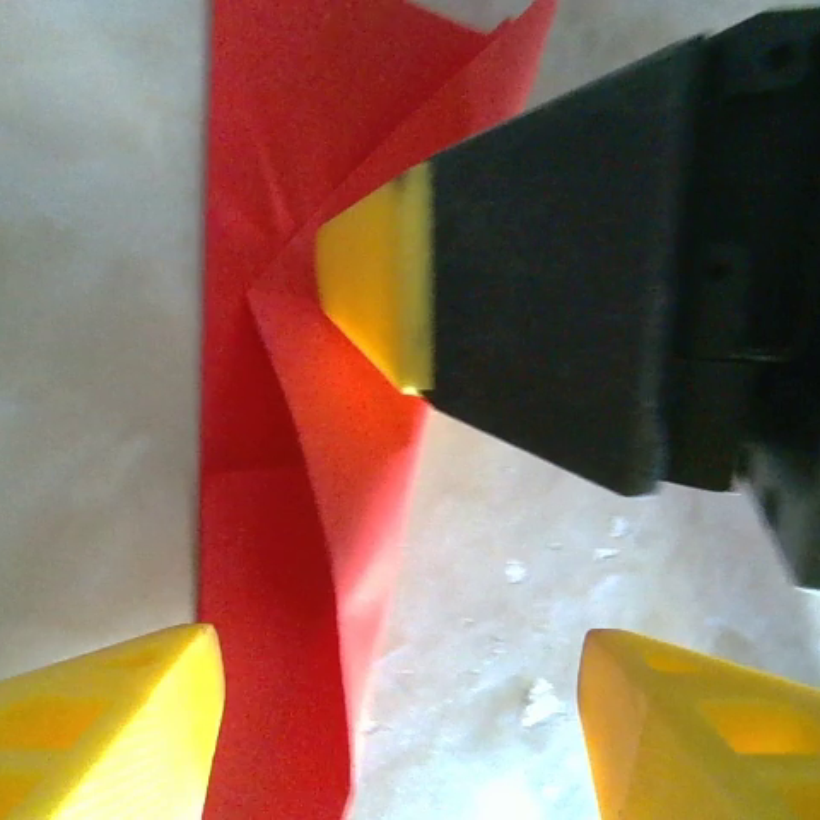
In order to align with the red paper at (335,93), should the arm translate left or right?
Left.
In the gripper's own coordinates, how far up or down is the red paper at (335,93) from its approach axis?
Up by 7.1 cm.
